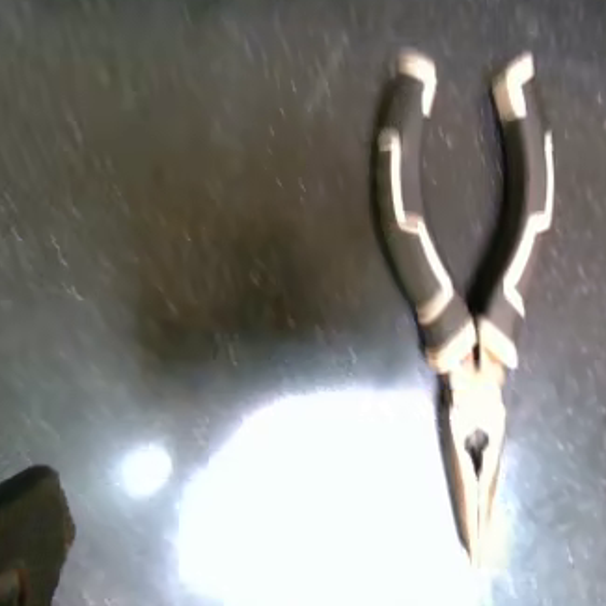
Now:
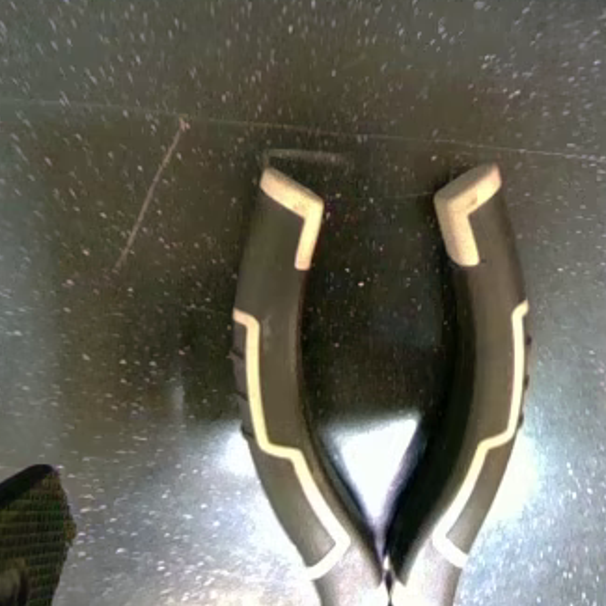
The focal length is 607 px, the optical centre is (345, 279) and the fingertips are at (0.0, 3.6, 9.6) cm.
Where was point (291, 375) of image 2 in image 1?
[418, 178]
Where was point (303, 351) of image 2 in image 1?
[420, 174]
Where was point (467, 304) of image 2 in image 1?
[517, 145]
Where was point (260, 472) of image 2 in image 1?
[387, 250]
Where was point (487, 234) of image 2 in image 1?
[529, 101]
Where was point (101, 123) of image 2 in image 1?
[297, 37]
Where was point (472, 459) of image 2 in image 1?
[526, 235]
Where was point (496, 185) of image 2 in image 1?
[533, 72]
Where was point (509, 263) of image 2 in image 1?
[541, 122]
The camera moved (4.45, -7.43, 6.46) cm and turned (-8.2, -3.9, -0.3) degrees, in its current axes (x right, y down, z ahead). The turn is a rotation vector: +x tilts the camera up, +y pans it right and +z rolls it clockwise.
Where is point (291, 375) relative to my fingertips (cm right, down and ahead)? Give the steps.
Match in image 1: (418, 178)
Lens distortion: small
Without the rotation = (418, 178) rotated by (8.2, 3.9, 0.3) degrees = (465, 85)
Disparity in y = 85 - 375 = -290 px
Pixels from centre = 85 - 279 = -194 px
Depth = (focal length * move down - pixels from centre * move ahead) / disparity = (607 * (-7.43) - (-194) * 6.46) / (-290) = (-4510.01 - (-1253.24)) / (-290) = -3256.77 / (-290) = 11.2 cm
Right of the camera = (x - centre x) * depth / focal length = (291 - 345) * 11.2 / 607 = -1.0 cm
Down from the camera = (y - centre y) * depth / focal length = (375 - 279) * 11.2 / 607 = 1.8 cm
Offset = (right, down, depth) - fingertips = (-1.0, 1.8, 11.2) - (0.0, 3.6, 9.6) = (-1.0, -1.8, 1.6) cm
Between the fingers? no
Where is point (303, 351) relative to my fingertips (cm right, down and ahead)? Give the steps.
Match in image 1: (420, 174)
Lens distortion: small
Without the rotation = (420, 174) rotated by (8.2, 3.9, 0.3) degrees = (467, 80)
Disparity in y = 80 - 351 = -271 px
Pixels from centre = 80 - 279 = -199 px
Depth = (focal length * move down - pixels from centre * move ahead) / disparity = (607 * (-7.43) - (-199) * 6.46) / (-271) = (-4510.01 - (-1285.54)) / (-271) = -3224.47 / (-271) = 11.9 cm
Right of the camera = (x - centre x) * depth / focal length = (303 - 345) * 11.9 / 607 = -0.8 cm
Down from the camera = (y - centre y) * depth / focal length = (351 - 279) * 11.9 / 607 = 1.4 cm
Offset = (right, down, depth) - fingertips = (-0.8, 1.4, 11.9) - (0.0, 3.6, 9.6) = (-0.8, -2.2, 2.3) cm
Between the fingers? no
